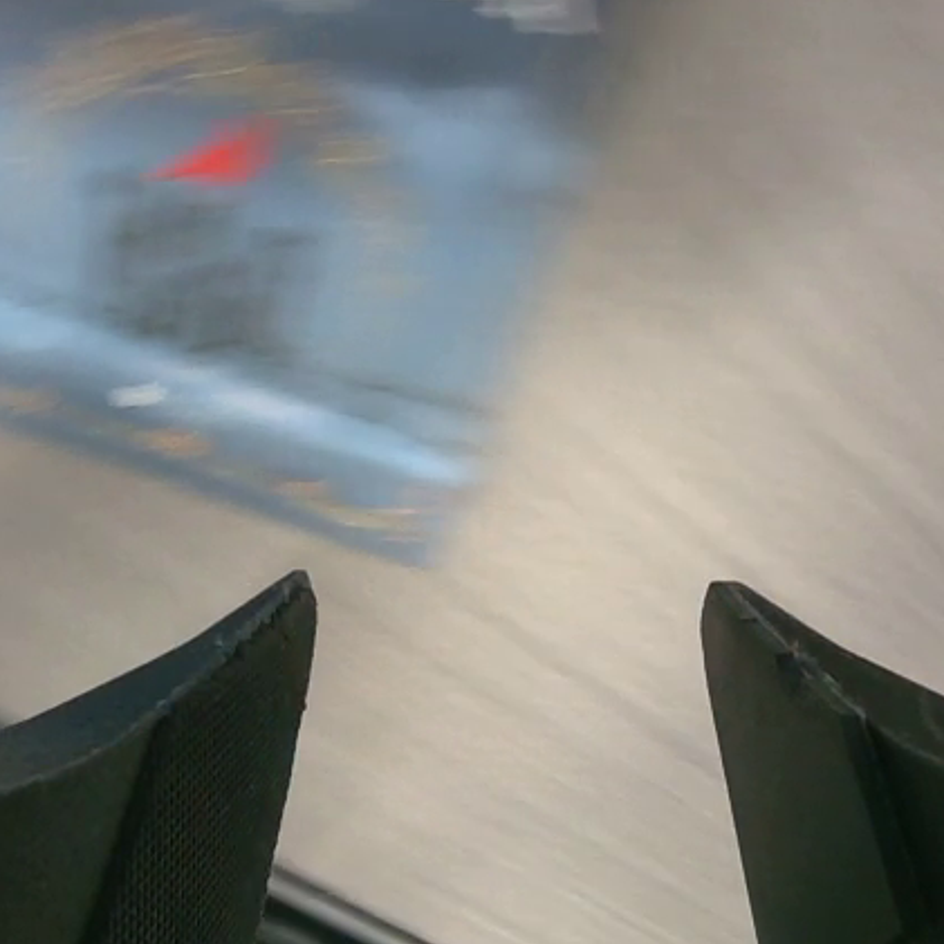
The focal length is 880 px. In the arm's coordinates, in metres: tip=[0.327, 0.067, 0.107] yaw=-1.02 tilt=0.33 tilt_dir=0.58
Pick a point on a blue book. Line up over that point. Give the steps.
Blue book: at (223, 202)
Spot straight below the gripper: (522, 361)
Gap right in the image ≈ -0.065 m
Gap up in the image ≈ 0.046 m
Image right, in the arm's axes = (cos(yaw), sin(yaw)) = (cos(-1.02), sin(-1.02)) = (0.523, -0.852)
Image up, in the arm's axes = (-sin(yaw), cos(yaw)) = (0.852, 0.523)
Move = gap right * image right + gap up * image up = -0.065 * (0.523, -0.852) + 0.046 * (0.852, 0.523) = (0.005, 0.079) m
Target = tip + move = (0.327, 0.067) + (0.005, 0.079) = (0.332, 0.146) m
Distance to move = sqrt(0.005^2 + 0.079^2) = 0.079 m
Lined up before moving (within 0.02 m)? 0.079 >= 0.02, so no
